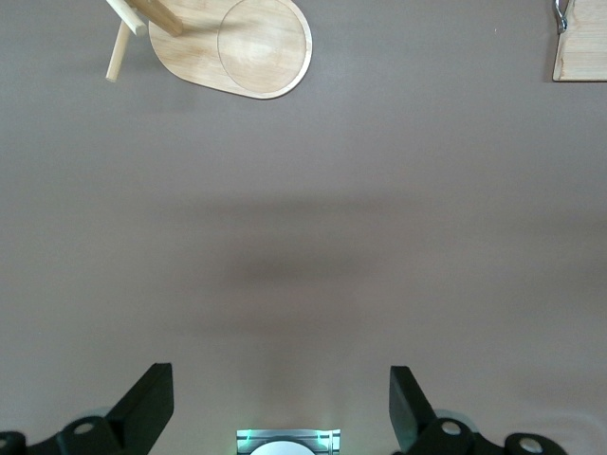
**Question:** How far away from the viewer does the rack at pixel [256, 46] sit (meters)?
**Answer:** Roughly 0.488 m.

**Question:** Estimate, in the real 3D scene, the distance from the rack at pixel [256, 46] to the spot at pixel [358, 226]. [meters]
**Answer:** 0.294 m or so.

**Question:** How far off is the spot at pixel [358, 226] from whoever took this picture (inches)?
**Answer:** Somewhere near 22.6 in.

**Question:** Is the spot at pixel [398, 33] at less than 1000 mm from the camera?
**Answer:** yes

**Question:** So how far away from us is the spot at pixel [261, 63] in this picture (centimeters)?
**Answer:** It's 49.4 cm away.

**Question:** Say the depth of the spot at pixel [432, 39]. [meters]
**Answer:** 0.498 m from the camera.

